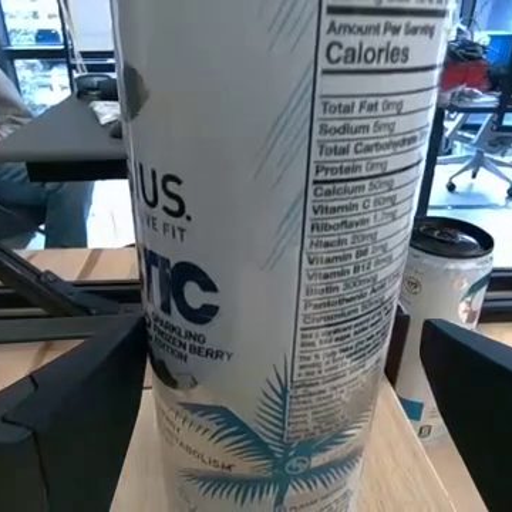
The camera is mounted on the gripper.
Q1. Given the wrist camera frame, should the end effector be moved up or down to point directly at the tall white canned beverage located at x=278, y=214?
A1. Shift up, then it points at the tall white canned beverage located at x=278, y=214.

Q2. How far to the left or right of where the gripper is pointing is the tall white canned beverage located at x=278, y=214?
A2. Looks like 0.007 metres to the left.

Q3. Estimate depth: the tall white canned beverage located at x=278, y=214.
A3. 0.067 metres, roughly.

